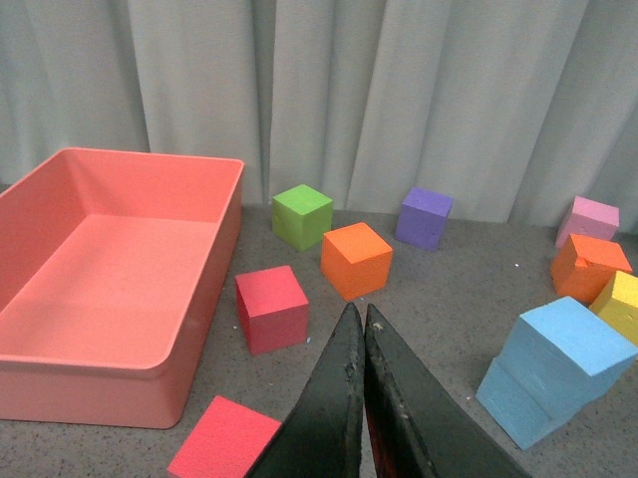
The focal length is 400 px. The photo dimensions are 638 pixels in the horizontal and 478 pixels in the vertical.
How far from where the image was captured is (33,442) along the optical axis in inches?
12.58

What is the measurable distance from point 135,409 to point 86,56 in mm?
467

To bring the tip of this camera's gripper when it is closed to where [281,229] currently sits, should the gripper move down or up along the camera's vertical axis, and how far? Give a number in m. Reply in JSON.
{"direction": "up", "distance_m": 0.040}

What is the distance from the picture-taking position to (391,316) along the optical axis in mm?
467

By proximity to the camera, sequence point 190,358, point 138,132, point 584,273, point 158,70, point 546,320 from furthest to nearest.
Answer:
point 138,132 → point 158,70 → point 584,273 → point 190,358 → point 546,320

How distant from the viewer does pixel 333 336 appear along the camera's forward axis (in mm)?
85

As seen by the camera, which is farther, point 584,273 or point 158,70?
point 158,70

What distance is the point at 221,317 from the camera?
1.461ft

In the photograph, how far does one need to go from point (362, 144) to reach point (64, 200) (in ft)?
1.366

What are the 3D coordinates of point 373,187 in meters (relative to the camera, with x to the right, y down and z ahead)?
(0.085, -0.089, 0.620)

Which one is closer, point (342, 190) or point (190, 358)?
point (190, 358)

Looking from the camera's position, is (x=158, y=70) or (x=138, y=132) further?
(x=138, y=132)

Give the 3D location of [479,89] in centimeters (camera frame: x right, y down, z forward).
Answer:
(21.7, -21.0, 53.2)

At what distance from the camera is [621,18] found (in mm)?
485

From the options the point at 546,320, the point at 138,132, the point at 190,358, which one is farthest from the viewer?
the point at 138,132

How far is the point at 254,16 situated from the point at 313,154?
19.6 cm

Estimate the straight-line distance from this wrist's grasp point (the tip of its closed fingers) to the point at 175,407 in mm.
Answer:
281

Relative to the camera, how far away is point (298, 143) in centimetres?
58.0

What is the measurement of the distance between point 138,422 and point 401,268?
14.12 inches

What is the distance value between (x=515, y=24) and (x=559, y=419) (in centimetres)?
44.6

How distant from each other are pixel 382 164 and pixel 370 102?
0.097 meters

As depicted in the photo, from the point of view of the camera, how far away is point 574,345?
11.44 inches

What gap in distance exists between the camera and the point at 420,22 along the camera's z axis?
1.560 feet

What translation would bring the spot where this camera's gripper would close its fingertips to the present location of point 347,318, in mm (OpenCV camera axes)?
(-4, -2, -11)

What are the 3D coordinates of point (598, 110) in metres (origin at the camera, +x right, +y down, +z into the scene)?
(0.384, -0.185, 0.540)

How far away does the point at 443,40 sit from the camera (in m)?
0.493

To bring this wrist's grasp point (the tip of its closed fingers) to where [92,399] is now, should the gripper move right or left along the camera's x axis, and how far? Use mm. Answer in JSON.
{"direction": "left", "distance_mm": 182}
